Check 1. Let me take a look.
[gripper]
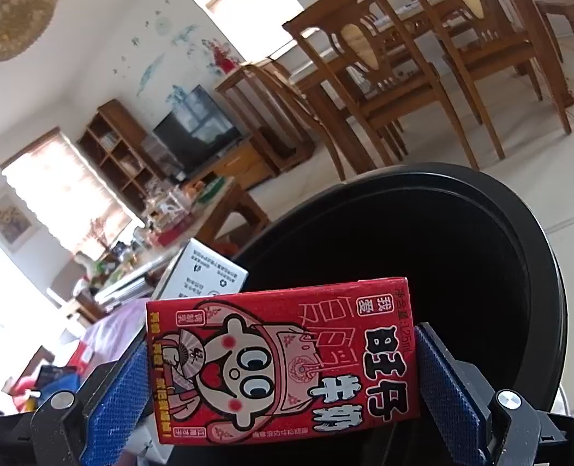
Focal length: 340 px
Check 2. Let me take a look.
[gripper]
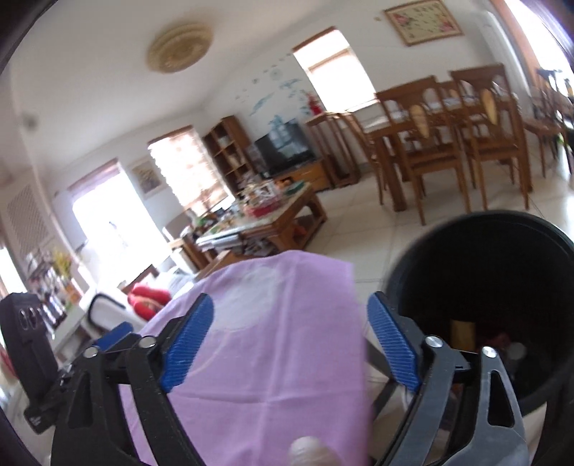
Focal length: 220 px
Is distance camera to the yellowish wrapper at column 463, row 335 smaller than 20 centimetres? No
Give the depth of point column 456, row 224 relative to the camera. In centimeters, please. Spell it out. Twenty-four centimetres
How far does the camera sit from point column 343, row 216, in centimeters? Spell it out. Two hundred thirty-one centimetres
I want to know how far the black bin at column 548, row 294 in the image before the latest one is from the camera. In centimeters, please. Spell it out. Eleven centimetres
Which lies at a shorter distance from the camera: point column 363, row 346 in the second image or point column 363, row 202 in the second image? Point column 363, row 346 in the second image
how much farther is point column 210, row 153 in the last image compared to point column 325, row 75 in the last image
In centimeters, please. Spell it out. One hundred fifty-two centimetres
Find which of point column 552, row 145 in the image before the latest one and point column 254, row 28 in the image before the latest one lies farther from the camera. Point column 254, row 28 in the image before the latest one
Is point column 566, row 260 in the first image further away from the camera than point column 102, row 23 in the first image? No
